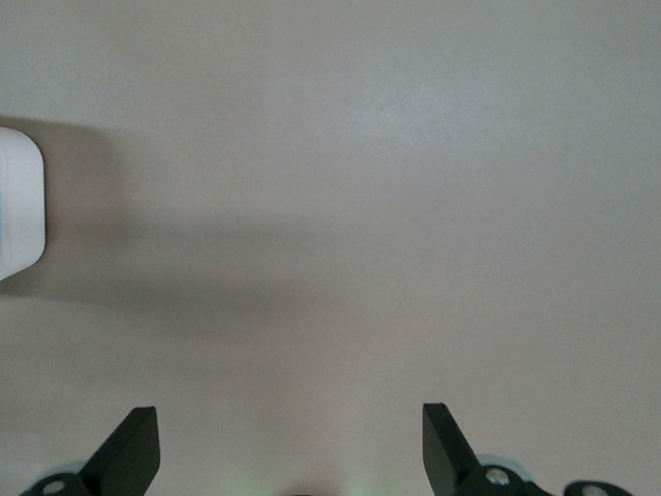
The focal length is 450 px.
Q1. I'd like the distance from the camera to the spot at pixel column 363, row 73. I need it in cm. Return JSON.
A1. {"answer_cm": 59.4}

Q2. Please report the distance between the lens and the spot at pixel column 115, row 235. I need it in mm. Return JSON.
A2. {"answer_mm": 640}

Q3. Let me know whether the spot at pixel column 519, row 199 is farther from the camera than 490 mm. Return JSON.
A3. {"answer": true}

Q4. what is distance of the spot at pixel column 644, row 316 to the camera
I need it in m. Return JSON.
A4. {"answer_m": 0.655}

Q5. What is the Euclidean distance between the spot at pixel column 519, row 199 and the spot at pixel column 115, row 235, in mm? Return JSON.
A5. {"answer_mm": 574}

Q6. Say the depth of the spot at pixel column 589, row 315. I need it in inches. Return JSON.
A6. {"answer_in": 25.8}

